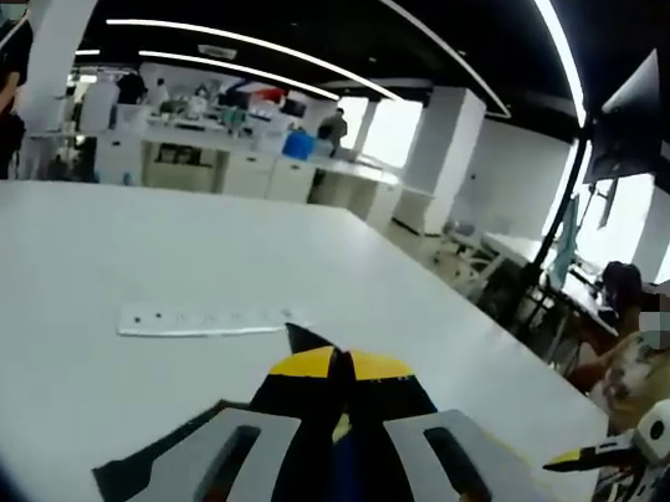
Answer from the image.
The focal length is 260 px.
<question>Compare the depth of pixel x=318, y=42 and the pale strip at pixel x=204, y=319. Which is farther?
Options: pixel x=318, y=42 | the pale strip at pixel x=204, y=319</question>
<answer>pixel x=318, y=42</answer>
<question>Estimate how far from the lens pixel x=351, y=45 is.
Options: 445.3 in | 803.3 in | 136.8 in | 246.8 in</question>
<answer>136.8 in</answer>
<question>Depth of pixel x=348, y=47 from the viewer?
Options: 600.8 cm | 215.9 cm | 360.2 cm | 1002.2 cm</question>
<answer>360.2 cm</answer>
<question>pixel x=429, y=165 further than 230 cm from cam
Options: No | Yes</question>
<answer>Yes</answer>
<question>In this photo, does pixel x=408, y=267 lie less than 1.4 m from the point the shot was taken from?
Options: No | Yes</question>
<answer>Yes</answer>
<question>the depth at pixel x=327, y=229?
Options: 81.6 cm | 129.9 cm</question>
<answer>81.6 cm</answer>
